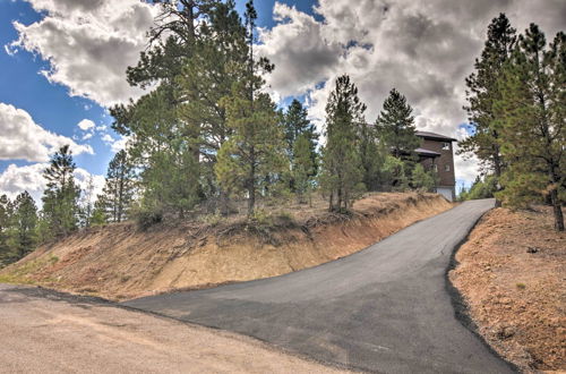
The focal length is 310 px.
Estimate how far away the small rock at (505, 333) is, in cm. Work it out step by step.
Endpoints: (496, 333), (514, 333)
Actual size ≈ 32.8 cm
Apparent size = 514 - 496 = 18 px
Distance = focal length · actual size / apparent size = 310 · 32.8 / 18 = 564.9 cm
